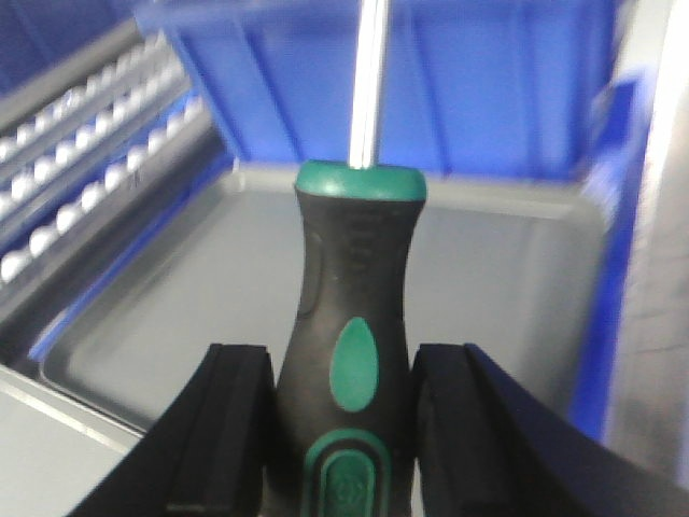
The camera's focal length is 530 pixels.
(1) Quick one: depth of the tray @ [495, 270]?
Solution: About 0.334 m.
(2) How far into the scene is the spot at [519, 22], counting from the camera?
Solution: About 0.297 m.
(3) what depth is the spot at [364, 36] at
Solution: About 0.128 m.
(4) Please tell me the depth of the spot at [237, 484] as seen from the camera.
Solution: About 0.076 m.
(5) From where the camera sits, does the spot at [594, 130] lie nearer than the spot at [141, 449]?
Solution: No.
